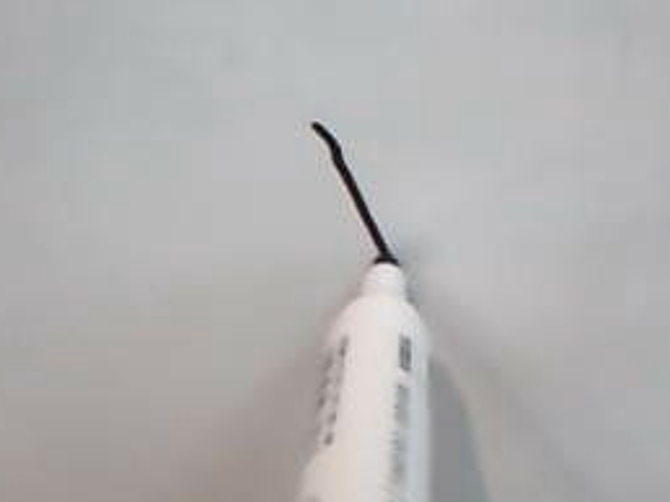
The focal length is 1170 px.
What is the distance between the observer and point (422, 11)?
0.172 metres

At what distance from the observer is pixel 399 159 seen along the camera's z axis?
0.185 meters

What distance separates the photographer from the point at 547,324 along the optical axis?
178mm

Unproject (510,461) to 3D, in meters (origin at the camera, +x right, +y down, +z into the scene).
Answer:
(0.029, 0.035, 0.193)

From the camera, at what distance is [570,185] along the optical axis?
0.166m

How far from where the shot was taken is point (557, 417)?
7.18 inches

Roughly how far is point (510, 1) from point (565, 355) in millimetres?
54

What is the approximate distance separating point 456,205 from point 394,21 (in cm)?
3.0

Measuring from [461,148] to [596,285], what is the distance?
29mm

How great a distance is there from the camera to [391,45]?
0.178 meters

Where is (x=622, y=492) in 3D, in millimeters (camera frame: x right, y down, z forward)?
(44, 37, 180)

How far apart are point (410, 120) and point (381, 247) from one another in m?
0.023

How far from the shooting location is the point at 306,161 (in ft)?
0.652

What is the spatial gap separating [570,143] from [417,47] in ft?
0.093

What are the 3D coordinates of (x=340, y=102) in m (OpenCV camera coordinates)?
(0.001, -0.024, 0.189)

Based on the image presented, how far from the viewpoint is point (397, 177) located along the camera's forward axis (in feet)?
0.614

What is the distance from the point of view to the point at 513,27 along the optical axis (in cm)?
16.3
